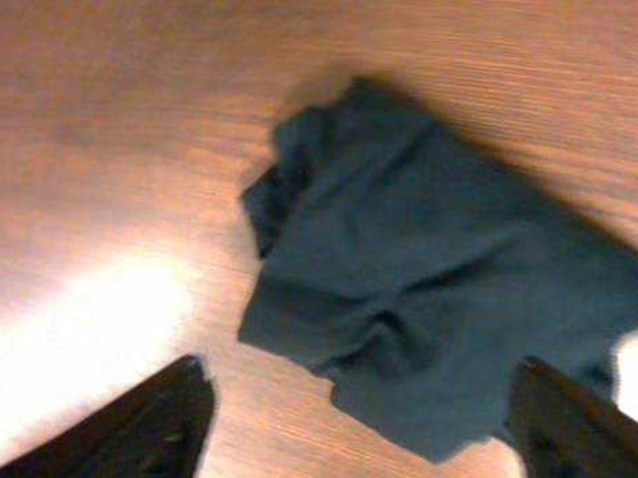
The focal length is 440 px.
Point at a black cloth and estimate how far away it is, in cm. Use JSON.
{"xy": [436, 274], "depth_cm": 22.0}
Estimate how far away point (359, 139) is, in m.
0.225
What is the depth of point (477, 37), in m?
0.230
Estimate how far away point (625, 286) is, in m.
0.197
